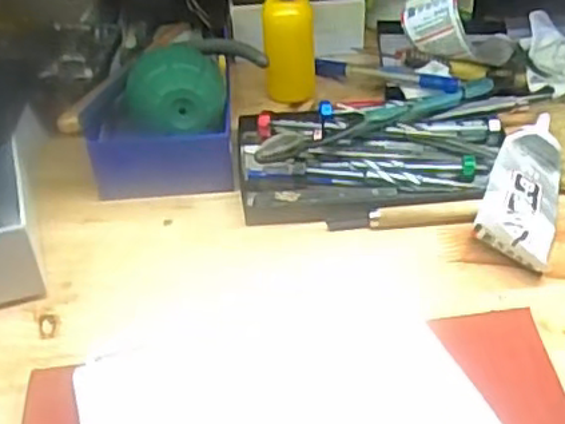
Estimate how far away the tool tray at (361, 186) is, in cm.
49.4
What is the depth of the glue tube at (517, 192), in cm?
47.8
